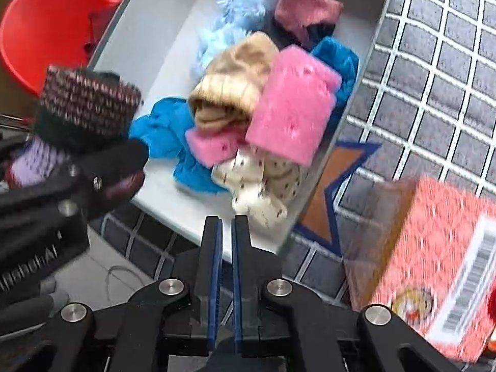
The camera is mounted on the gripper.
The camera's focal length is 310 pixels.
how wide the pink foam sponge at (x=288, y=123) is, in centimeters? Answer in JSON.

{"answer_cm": 4.8}

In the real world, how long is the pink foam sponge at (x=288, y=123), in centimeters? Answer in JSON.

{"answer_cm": 6.9}

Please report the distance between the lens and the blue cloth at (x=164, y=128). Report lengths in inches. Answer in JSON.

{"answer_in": 11.7}

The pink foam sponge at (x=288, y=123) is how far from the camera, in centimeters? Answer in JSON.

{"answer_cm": 19.8}

